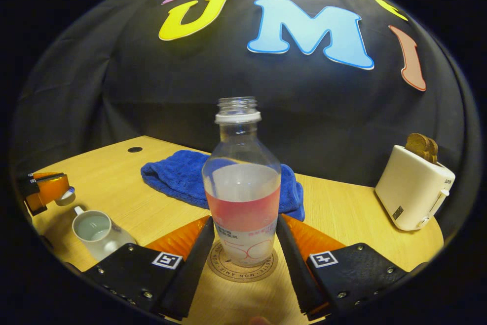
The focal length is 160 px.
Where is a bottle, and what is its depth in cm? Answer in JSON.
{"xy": [242, 167], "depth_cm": 9.8}
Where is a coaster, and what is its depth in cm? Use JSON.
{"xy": [218, 256], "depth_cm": 14.8}
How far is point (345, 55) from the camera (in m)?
0.284
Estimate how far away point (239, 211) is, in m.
0.098
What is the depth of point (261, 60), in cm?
37.2
